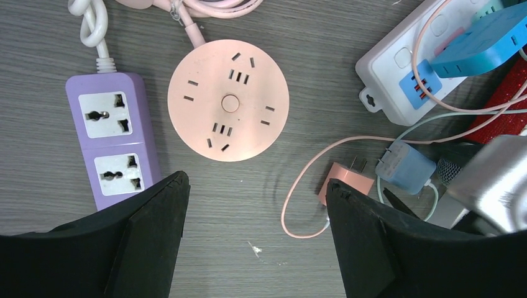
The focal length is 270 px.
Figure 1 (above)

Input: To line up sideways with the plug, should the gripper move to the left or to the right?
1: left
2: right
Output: 2: right
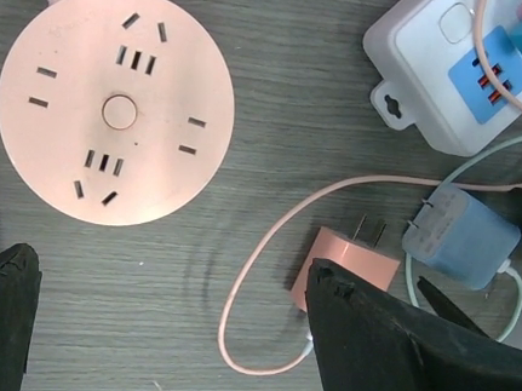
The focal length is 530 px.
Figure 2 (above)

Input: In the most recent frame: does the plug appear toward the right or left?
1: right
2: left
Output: 1: right
